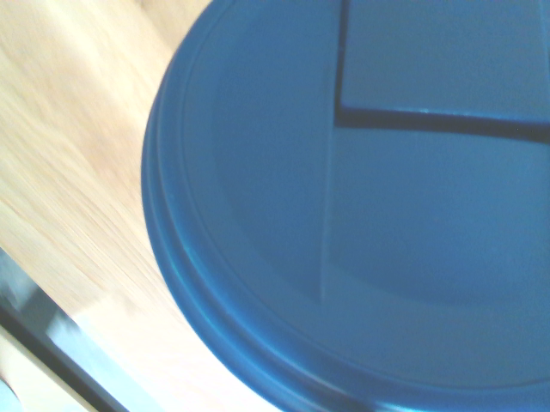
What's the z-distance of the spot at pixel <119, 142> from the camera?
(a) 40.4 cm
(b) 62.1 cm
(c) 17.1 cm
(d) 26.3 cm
a
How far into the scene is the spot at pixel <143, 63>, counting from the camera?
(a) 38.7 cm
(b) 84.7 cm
a
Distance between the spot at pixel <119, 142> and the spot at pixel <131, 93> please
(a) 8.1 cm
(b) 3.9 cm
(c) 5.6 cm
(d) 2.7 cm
b
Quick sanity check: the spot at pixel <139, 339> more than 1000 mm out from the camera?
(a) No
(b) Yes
a
